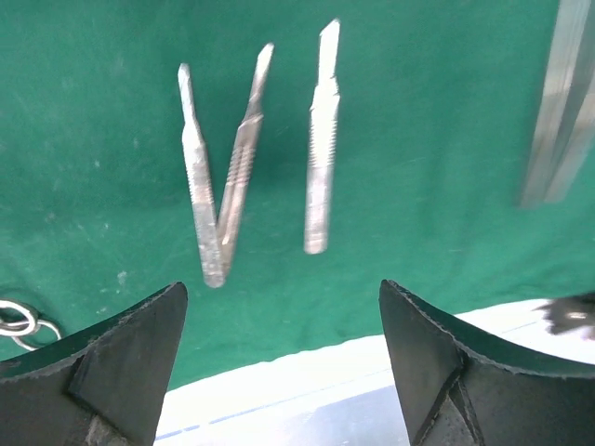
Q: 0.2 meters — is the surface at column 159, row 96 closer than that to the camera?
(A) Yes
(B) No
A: (A) Yes
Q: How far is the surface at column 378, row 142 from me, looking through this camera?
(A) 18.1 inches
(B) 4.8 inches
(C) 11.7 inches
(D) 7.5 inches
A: (D) 7.5 inches
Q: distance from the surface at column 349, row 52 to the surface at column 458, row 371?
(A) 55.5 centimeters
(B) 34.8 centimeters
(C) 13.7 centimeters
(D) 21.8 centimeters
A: (C) 13.7 centimeters
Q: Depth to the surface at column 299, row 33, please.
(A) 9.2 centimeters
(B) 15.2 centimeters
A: (B) 15.2 centimeters
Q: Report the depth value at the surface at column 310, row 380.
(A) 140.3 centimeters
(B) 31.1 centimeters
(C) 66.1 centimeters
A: (B) 31.1 centimeters
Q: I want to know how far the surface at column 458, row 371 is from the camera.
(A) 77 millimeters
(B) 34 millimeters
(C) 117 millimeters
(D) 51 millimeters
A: (A) 77 millimeters
